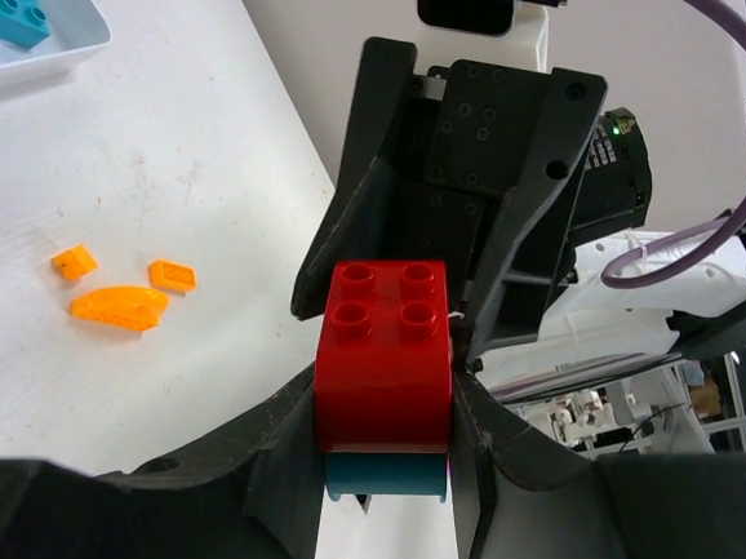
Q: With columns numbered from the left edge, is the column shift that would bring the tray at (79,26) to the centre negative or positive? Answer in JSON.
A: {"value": "positive"}
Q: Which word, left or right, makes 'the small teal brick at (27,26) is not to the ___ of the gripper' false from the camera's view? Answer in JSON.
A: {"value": "left"}
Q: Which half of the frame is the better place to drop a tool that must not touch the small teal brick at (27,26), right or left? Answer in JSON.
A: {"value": "right"}
